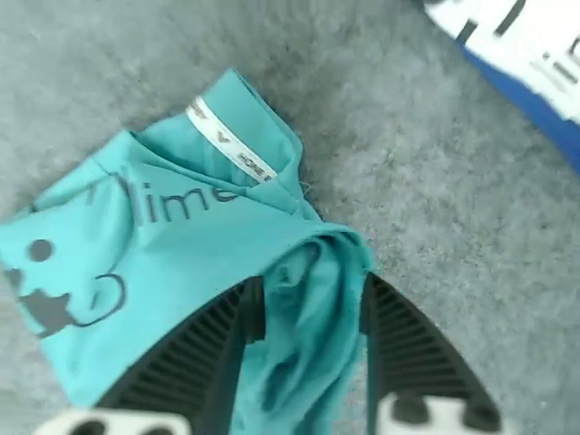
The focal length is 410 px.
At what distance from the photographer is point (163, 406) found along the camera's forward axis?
0.080m

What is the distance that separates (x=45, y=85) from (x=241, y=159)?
10.9cm

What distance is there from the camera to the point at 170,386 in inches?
3.36

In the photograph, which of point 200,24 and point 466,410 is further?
point 200,24

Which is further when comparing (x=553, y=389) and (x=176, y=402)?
(x=553, y=389)

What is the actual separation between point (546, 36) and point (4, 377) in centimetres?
30.3

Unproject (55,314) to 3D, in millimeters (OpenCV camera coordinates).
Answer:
(-97, 40, 170)

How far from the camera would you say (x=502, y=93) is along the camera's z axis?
197mm

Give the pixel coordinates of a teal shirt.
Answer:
(172, 264)

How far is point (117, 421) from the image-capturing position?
0.073 m

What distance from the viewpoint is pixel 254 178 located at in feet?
0.598

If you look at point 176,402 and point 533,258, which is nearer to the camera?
point 176,402

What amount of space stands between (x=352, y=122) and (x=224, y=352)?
138 mm

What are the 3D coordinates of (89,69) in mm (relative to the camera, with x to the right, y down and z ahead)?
(-97, -73, 201)

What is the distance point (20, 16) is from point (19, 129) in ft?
0.179

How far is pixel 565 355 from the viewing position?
0.675 feet

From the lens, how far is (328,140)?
0.662ft

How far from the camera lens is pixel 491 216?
0.669 ft
